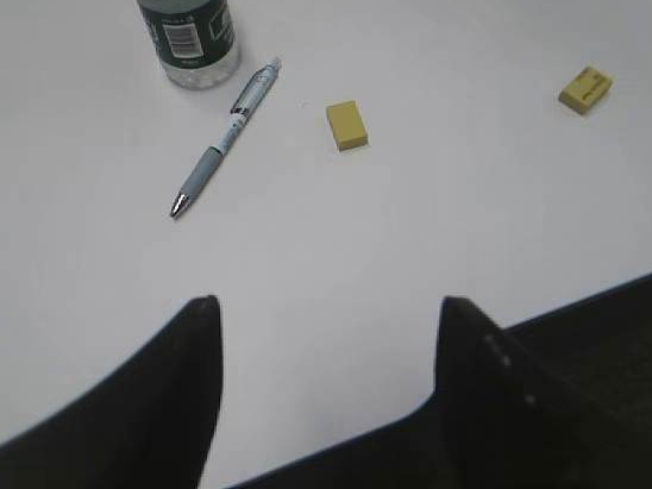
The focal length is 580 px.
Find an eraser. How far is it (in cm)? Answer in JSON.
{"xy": [344, 117], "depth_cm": 40.8}
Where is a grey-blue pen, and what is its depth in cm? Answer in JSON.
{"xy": [264, 77], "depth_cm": 43.5}
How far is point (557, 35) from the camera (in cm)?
45.2
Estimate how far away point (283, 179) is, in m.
0.40
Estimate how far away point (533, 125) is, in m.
0.41
